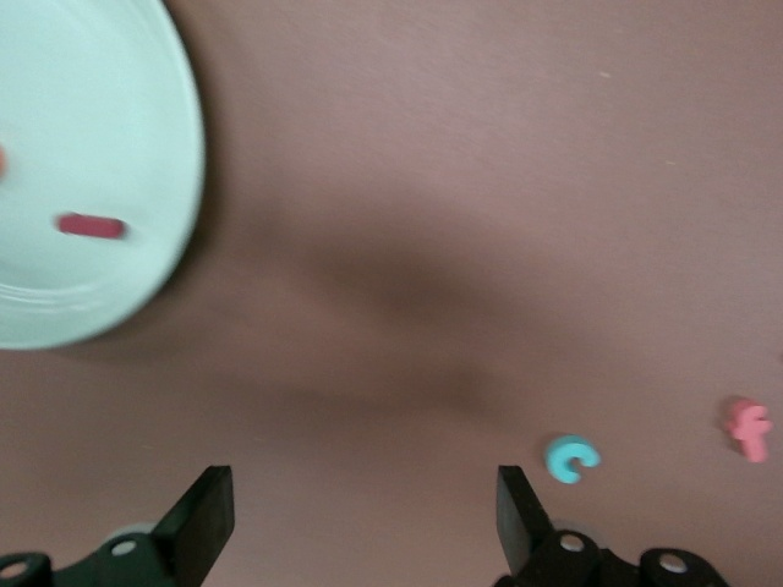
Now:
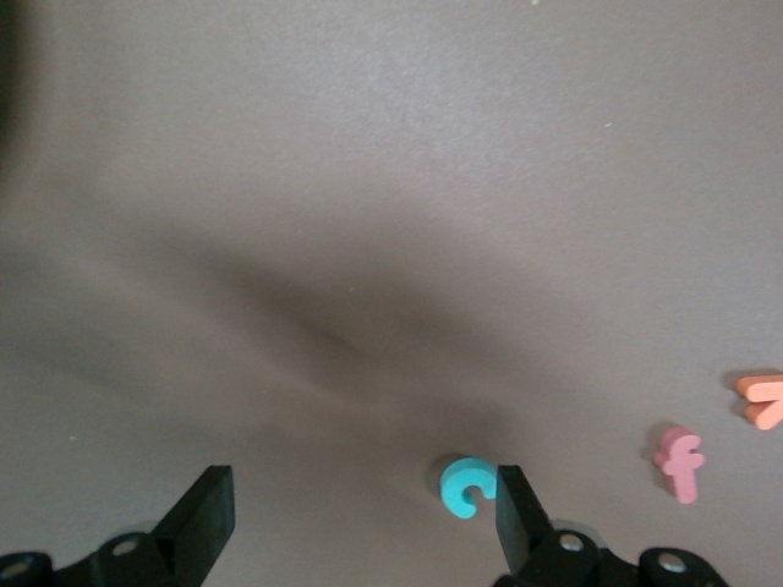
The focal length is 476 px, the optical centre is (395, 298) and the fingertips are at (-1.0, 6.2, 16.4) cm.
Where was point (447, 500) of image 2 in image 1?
[552, 469]
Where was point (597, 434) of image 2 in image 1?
[674, 409]
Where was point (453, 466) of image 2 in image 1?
[556, 441]
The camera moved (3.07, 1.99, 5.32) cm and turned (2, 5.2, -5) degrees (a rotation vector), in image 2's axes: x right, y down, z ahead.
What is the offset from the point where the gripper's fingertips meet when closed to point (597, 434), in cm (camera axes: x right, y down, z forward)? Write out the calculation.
Match in image 1: (674, 409)
Lens distortion: small, but the shift is too small to rely on once the turn is undone
Depth by eye ≈ 20.1 cm
Right of the camera = (x − centre x) × depth / focal length = (597 − 395) × 20.1 / 476 = 8.5 cm
Down from the camera = (y − centre y) × depth / focal length = (434 − 298) × 20.1 / 476 = 5.7 cm
From the fingertips = (right, down, depth) − fingertips = (8.5, 5.7, 20.1) − (-1.0, 6.2, 16.4) = (9.5, -0.5, 3.7) cm
If I closed now, would that point be between the fingertips? no
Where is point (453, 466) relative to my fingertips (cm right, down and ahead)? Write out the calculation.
Match in image 1: (556, 441)
Lens distortion: small
With the camera's turn undone = (556, 441) rotated by (-2, -5.2, 5) degrees = (497, 467)
Shift in x = 497 − 453 = 44 px
Pixels from centre = 497 − 395 = 102 px
Depth = (focal length × move right − pixels from centre × move ahead) / shift = (476 × 3.07 − 102 × 5.32) / 44 = (1461.32 − 542.64) / 44 = 918.68 / 44 = 20.9 cm
Right of the camera = (x − centre x) × depth / focal length = (453 − 395) × 20.9 / 476 = 2.5 cm
Down from the camera = (y − centre y) × depth / focal length = (466 − 298) × 20.9 / 476 = 7.4 cm
From the fingertips = (right, down, depth) − fingertips = (2.5, 7.4, 20.9) − (-1.0, 6.2, 16.4) = (3.5, 1.2, 4.5) cm
If I closed now, would that point be between the fingertips? no
